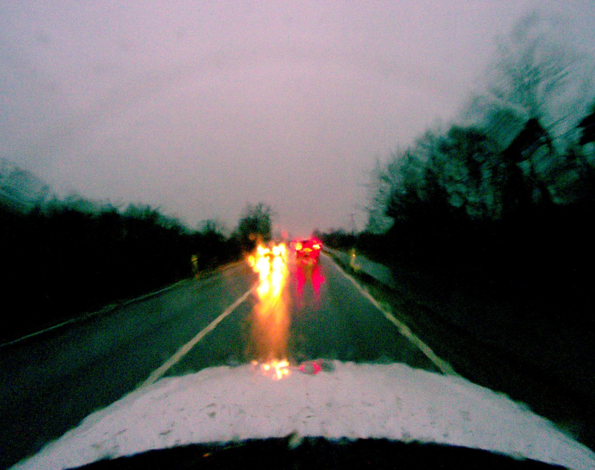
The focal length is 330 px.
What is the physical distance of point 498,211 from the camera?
22383mm

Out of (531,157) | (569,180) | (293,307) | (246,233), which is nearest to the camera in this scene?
(293,307)

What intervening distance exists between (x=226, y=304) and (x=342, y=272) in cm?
868

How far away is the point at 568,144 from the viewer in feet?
47.7

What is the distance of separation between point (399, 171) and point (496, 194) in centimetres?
1058

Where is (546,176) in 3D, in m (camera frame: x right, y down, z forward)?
(12.65, -2.92, 16.35)

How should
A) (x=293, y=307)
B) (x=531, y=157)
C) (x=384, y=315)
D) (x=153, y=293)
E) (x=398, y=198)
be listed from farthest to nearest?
(x=398, y=198)
(x=531, y=157)
(x=153, y=293)
(x=293, y=307)
(x=384, y=315)

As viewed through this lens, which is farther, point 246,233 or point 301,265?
point 246,233

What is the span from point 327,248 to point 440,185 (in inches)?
368

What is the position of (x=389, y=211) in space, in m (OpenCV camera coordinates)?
(10.09, -2.52, 35.41)

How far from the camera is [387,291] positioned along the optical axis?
10.2 m

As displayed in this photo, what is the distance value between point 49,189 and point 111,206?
10345 mm

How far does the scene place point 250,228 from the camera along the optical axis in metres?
50.5

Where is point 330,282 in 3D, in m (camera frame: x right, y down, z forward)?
(1.17, 1.67, 11.53)

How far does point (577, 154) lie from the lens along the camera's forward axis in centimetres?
1523

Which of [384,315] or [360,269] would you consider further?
[360,269]

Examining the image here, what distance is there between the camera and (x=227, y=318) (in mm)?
6797

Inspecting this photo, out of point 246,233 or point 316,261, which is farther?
point 246,233

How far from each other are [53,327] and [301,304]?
5.10 metres

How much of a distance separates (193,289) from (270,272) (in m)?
4.81

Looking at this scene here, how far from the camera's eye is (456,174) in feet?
70.4

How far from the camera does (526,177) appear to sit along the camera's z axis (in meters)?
17.1

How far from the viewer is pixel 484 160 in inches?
660
